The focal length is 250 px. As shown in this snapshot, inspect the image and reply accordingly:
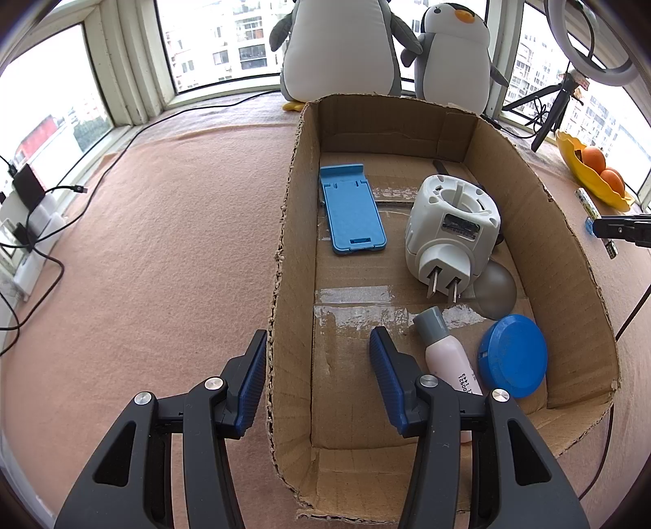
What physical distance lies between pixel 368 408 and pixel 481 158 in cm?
23.3

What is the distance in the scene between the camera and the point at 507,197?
15.9cm

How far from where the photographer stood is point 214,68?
1.195ft

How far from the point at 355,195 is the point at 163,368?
0.178 meters

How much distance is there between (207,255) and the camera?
0.555ft

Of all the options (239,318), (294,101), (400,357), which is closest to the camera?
(400,357)

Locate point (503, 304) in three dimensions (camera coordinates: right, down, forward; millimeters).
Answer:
(117, 22, 127)

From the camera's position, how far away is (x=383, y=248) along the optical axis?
16.2cm

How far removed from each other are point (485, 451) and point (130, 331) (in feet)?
0.672

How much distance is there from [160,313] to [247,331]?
67 millimetres

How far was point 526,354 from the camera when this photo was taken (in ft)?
0.322

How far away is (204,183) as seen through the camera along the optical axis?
21.8cm

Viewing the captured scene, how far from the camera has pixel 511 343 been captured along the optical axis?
0.340 feet

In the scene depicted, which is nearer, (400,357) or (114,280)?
(400,357)

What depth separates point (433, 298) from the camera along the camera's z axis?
14.0 centimetres

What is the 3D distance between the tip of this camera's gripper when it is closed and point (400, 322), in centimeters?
4.6

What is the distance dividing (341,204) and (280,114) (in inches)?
9.27

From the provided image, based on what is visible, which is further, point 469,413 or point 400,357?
point 400,357

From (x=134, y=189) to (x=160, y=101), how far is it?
13.18 inches

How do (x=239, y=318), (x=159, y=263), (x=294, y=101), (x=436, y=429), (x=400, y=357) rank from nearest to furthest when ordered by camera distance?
(x=436, y=429) → (x=400, y=357) → (x=239, y=318) → (x=159, y=263) → (x=294, y=101)

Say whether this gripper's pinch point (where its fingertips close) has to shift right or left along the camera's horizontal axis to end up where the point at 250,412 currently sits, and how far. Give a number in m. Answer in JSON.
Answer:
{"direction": "left", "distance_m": 0.024}

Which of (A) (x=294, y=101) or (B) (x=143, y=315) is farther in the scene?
(A) (x=294, y=101)

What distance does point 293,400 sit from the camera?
83mm

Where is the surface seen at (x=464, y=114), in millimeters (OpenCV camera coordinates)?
(139, -150, 175)

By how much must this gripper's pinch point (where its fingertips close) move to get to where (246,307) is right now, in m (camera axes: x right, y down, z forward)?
(-0.044, -0.013, 0.016)

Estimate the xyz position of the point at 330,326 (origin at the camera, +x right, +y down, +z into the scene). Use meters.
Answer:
(0.006, 0.030, 0.134)

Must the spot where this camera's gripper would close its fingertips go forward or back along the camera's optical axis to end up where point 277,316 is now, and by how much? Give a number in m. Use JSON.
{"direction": "back", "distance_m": 0.053}
